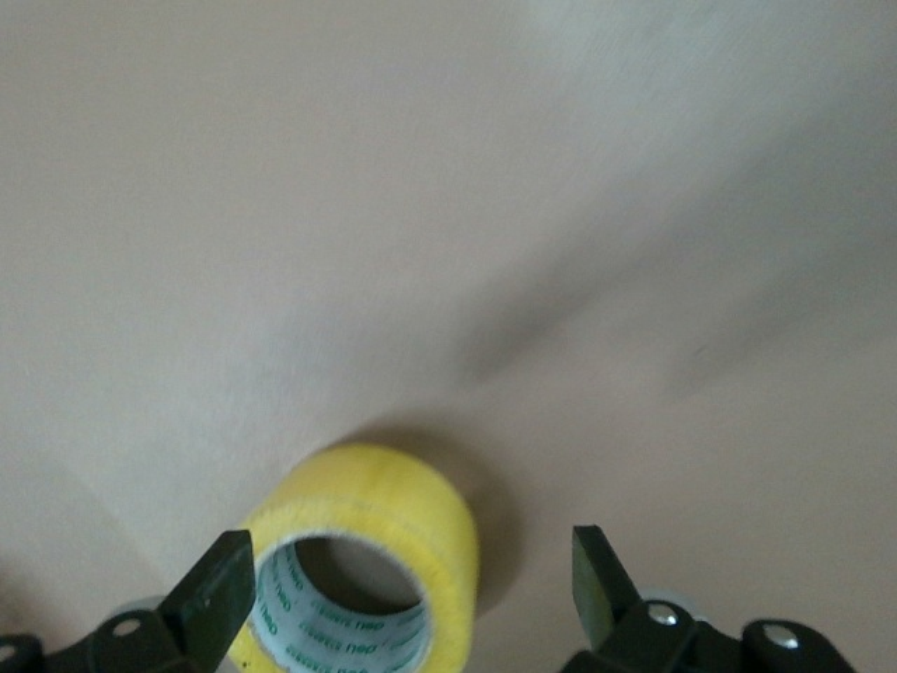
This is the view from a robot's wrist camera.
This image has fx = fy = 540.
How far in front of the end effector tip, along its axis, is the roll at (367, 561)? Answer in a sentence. Moving straight along its axis, the tool tip reaches the level of the roll at (367, 561) after 9 cm.
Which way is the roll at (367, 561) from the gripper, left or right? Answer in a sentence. In the photo, the roll at (367, 561) is found to the left of the gripper.
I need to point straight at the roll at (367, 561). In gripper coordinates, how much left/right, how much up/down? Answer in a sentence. Aligning the claw with the roll at (367, 561) in the gripper frame takes 3 cm left and 6 cm down.
